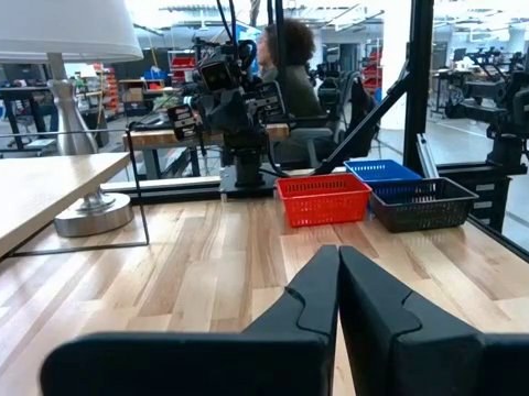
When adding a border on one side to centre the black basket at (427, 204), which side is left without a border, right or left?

left

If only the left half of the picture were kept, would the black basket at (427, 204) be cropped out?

yes

